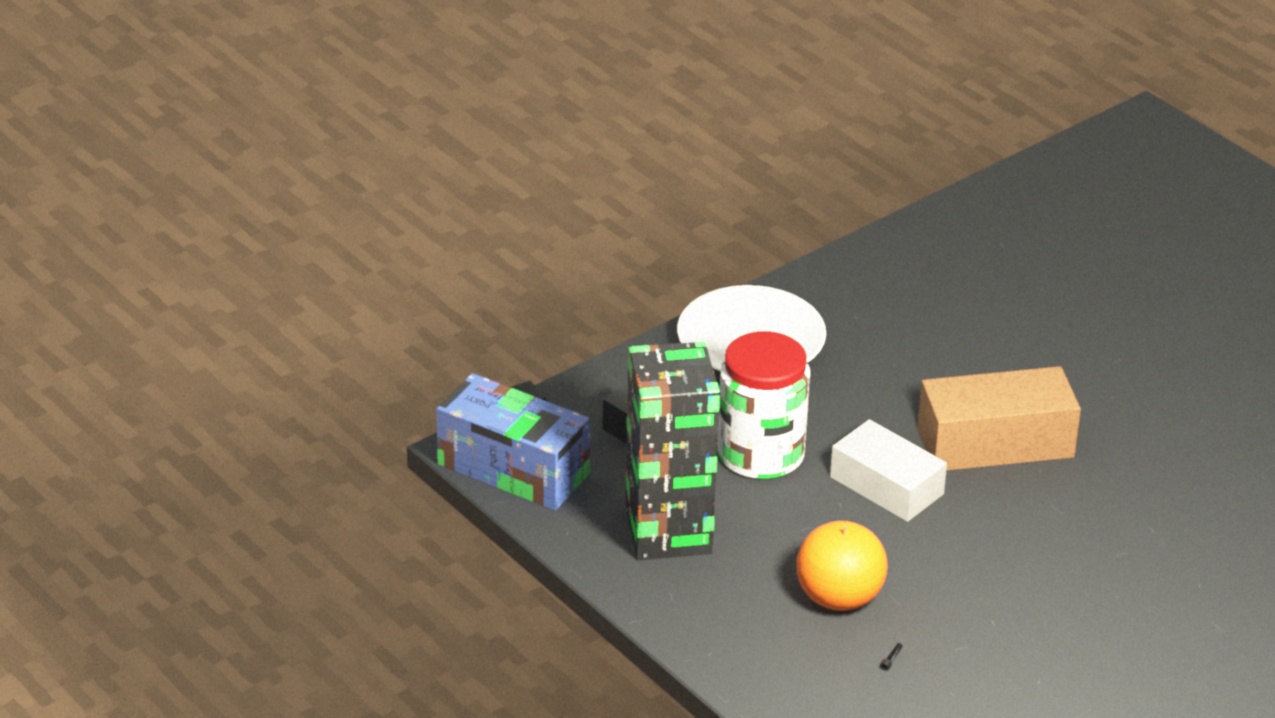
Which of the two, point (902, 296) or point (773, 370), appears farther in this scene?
point (902, 296)

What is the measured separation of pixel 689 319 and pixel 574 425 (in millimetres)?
265

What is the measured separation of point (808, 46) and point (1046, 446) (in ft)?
6.49

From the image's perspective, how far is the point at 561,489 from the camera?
297.1cm

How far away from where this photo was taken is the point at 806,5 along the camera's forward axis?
5023mm

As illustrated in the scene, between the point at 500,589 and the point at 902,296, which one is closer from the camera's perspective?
the point at 902,296

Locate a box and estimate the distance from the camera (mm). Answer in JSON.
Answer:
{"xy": [671, 449], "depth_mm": 2845}

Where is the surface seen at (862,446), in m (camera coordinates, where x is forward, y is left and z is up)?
(2.995, -0.214, -0.083)

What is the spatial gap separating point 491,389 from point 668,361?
234 mm

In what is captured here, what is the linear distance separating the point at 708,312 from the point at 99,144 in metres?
1.74

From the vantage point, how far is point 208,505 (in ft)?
13.27

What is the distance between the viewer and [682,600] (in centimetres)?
288.1

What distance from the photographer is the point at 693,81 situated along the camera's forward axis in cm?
484.3

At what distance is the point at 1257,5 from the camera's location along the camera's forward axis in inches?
198.61

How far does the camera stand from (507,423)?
9.733 feet

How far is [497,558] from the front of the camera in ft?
13.04

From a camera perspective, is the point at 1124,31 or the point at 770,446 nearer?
the point at 770,446

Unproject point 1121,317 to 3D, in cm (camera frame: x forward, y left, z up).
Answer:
(322.8, -49.5, 4.2)
